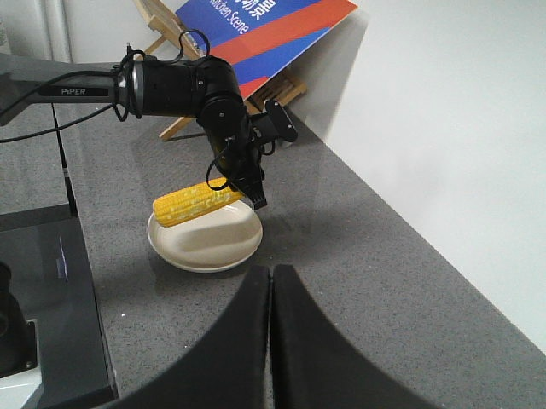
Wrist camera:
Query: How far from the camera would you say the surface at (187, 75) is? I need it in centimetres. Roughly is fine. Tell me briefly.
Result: Looks like 45 cm.
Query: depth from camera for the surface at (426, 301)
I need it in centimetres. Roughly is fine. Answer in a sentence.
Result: The depth is 70 cm.
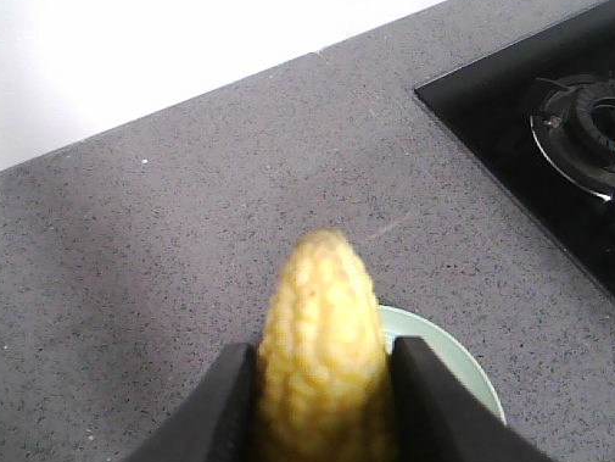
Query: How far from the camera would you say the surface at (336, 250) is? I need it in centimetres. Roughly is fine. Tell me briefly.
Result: Looks like 12 cm.
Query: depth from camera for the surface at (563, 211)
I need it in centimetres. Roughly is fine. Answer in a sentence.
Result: The depth is 60 cm.
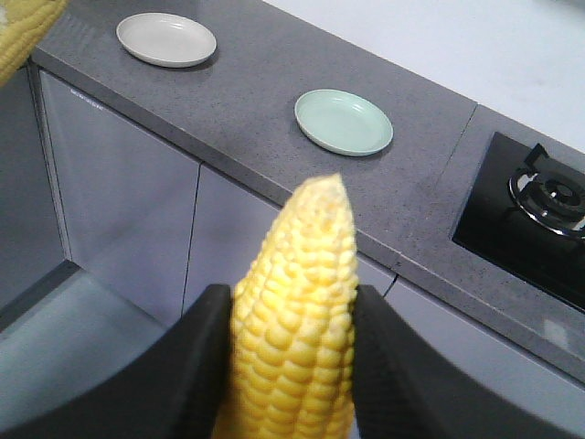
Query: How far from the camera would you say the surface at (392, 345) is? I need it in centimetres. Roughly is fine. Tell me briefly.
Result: Looks like 9 cm.
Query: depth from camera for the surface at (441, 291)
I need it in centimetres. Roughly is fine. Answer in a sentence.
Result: The depth is 70 cm.
